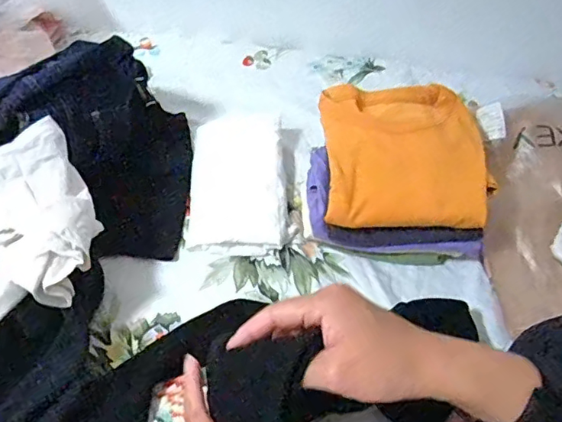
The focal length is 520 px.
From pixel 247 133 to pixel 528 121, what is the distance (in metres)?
0.440

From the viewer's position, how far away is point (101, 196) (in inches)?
29.10

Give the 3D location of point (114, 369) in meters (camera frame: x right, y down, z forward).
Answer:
(-0.209, 0.199, 0.657)

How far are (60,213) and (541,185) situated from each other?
66.0 cm

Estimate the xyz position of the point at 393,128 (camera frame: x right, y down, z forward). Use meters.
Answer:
(0.158, -0.116, 0.734)

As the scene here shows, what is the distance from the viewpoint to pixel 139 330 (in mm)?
685

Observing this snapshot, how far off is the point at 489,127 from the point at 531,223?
0.537 ft

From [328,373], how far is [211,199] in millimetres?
510

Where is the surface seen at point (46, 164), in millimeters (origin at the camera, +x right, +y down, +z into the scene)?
(-290, -57, 649)

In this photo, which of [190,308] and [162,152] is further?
[162,152]

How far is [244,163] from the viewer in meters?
0.823

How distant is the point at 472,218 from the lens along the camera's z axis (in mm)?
656

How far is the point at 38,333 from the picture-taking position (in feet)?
2.165

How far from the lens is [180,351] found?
667mm

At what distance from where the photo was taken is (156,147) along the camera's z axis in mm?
801

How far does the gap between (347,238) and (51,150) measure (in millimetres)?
396

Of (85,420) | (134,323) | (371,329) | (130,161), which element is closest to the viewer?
(371,329)

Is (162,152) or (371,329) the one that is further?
(162,152)

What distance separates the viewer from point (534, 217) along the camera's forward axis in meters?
0.741

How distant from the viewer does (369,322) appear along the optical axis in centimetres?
33.1

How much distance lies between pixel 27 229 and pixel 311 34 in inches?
25.95

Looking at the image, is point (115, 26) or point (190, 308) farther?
point (115, 26)

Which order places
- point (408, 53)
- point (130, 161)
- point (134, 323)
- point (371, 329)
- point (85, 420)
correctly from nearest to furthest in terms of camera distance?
point (371, 329)
point (85, 420)
point (134, 323)
point (130, 161)
point (408, 53)
